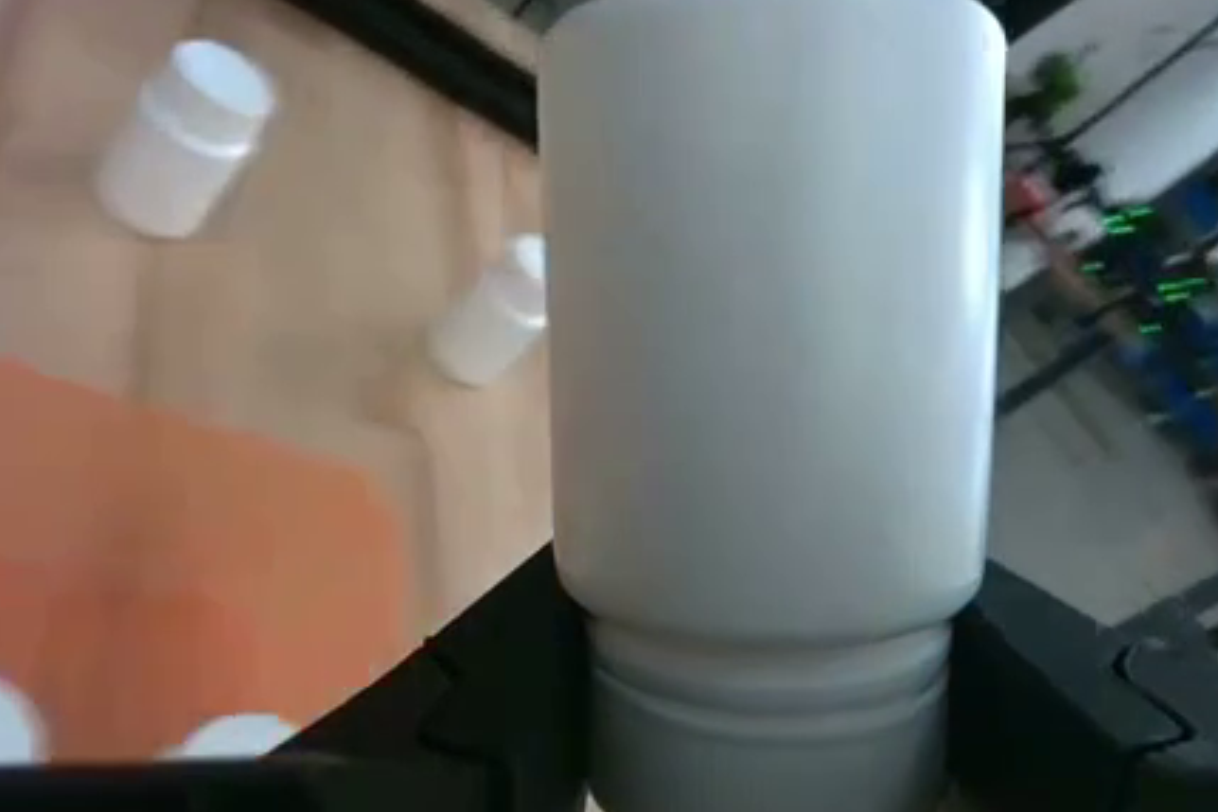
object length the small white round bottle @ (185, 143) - 3 inches.
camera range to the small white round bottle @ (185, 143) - 13 inches.
